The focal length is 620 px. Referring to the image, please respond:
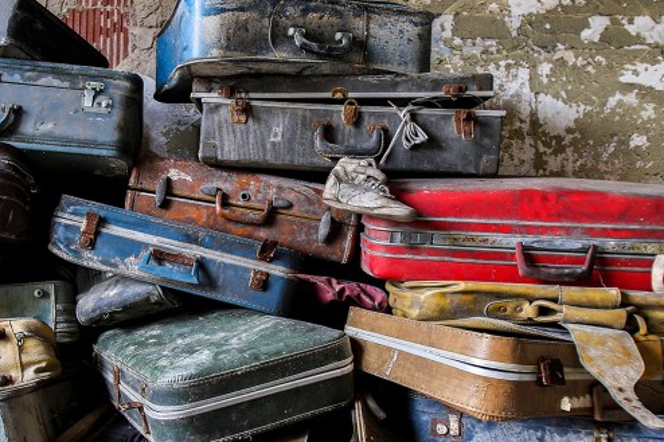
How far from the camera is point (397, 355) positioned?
1.50 meters

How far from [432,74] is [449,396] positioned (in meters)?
0.87

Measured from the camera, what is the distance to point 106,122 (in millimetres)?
1624

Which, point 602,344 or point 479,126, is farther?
point 479,126

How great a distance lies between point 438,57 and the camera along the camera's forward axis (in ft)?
7.90

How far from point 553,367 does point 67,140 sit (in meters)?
1.28

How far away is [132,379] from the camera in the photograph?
1332mm

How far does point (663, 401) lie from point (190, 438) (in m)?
1.11

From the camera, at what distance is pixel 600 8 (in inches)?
98.4

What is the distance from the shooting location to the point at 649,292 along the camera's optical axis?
154 cm

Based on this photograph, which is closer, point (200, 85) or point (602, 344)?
point (602, 344)

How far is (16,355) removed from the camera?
128 cm

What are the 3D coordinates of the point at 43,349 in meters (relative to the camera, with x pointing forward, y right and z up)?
(1.32, -0.66, -0.29)

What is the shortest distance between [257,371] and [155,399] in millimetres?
224

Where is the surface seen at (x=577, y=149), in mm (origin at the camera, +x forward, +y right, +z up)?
(2445, 832, 239)

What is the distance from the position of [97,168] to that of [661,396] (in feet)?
5.00

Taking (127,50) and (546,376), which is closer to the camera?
(546,376)

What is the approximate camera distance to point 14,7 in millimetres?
1676

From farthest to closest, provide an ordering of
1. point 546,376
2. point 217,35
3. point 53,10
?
point 53,10
point 217,35
point 546,376

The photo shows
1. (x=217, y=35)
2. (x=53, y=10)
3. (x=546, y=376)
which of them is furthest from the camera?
(x=53, y=10)

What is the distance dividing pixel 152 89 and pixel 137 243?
37.1 inches

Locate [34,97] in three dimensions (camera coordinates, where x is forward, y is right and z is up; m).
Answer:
(1.59, -0.80, 0.34)

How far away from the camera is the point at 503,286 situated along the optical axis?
1.48 m
